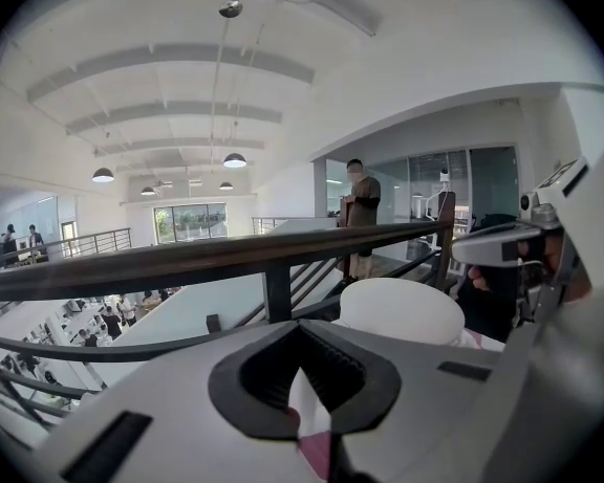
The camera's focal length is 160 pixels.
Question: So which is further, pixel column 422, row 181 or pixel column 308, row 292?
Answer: pixel column 422, row 181

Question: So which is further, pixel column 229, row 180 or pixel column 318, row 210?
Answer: pixel column 229, row 180

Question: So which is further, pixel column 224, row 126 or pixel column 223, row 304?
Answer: pixel column 224, row 126

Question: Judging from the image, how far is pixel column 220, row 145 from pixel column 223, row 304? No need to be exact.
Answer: around 4.6 m

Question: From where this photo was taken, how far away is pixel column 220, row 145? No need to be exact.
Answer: around 4.0 m

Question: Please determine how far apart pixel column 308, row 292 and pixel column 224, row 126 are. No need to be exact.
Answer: around 4.5 m

